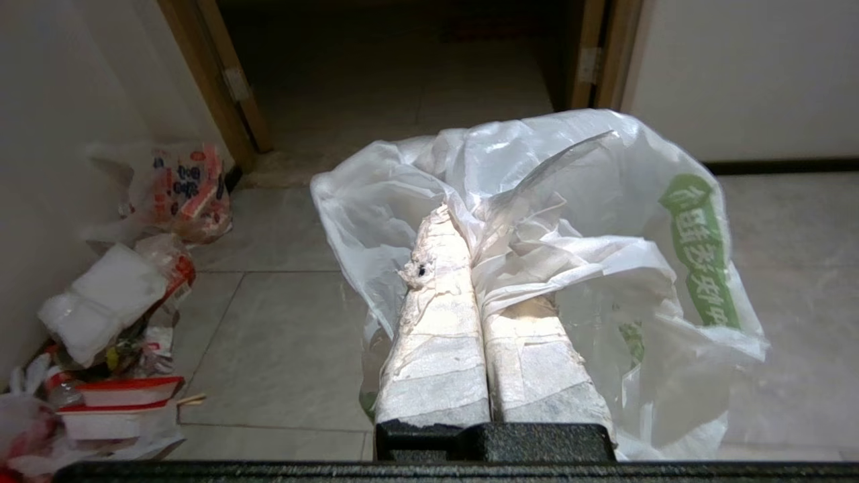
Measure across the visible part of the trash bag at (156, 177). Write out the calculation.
True size ≈ 23.2 cm
Endpoints: (156, 145), (157, 232)
Size in pixels = √((157 − 156)² + (232 − 145)²) = 87 px
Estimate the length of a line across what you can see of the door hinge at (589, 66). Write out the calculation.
True size ≈ 9.4 cm
Endpoints: (588, 82), (591, 48)
Size in pixels = √((591 − 588)² + (82 − 48)²) = 34 px
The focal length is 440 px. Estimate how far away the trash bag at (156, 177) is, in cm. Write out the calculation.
Distance = focal length × true size ÷ size in pixels = 440 × 23.2 ÷ 87 = 117.3 cm
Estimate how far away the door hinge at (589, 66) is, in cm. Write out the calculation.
Distance = focal length × true size ÷ size in pixels = 440 × 9.4 ÷ 34 = 121.6 cm
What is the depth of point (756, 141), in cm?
117.9
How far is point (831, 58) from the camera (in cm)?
102.0
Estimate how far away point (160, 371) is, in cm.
93.7
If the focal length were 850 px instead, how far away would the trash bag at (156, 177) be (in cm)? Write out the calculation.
Distance = focal length × true size ÷ size in pixels = 850 × 23.2 ÷ 87 = 226.7 cm
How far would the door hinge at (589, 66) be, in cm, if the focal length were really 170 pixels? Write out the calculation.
Distance = focal length × true size ÷ size in pixels = 170 × 9.4 ÷ 34 = 47.0 cm
